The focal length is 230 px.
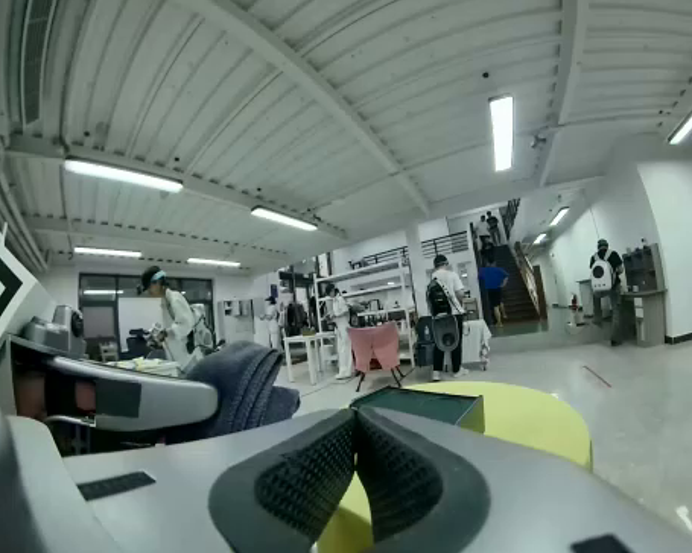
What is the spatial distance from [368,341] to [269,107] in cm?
272.6

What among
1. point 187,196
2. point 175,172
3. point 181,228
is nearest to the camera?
point 175,172

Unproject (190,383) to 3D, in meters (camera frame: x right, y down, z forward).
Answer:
(-0.103, 0.068, 0.127)

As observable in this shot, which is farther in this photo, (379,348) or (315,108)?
(379,348)

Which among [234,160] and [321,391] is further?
[321,391]

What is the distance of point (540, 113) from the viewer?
184.3 cm

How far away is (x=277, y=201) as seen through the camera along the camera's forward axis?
3.638 metres

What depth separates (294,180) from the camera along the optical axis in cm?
314.3

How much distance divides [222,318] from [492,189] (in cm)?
646.8

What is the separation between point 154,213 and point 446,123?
4.419 metres

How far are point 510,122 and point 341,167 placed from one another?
2060mm

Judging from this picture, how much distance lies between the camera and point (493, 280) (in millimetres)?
4604

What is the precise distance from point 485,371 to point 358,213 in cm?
343.9

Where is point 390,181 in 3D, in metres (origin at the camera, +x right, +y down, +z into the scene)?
(0.662, -1.465, 3.385)

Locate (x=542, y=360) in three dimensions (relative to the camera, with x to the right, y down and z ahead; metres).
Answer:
(2.708, 1.122, 2.429)

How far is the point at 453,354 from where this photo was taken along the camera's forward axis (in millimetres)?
2662

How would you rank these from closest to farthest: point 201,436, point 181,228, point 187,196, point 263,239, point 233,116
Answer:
point 201,436 < point 233,116 < point 187,196 < point 181,228 < point 263,239

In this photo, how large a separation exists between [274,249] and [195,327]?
3827 millimetres

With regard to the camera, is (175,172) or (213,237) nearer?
(175,172)

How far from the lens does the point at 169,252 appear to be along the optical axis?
4.711 metres

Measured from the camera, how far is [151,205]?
298.7cm

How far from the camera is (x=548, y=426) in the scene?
303 millimetres

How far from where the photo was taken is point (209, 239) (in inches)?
177.92
